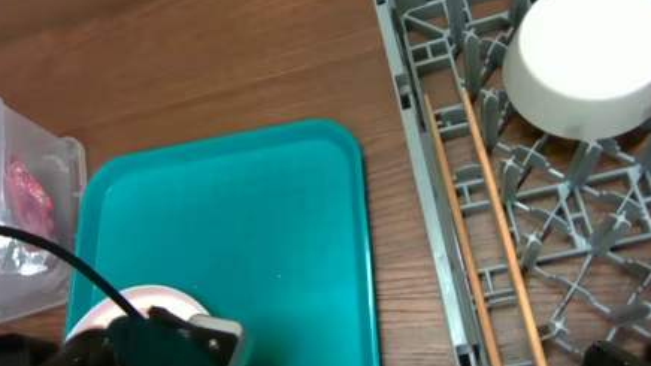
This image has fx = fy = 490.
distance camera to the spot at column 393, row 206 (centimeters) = 42.2
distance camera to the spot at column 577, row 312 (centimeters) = 34.8
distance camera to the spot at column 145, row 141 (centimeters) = 54.5
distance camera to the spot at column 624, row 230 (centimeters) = 32.1
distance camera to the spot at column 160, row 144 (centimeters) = 53.7
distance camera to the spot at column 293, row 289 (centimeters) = 42.7
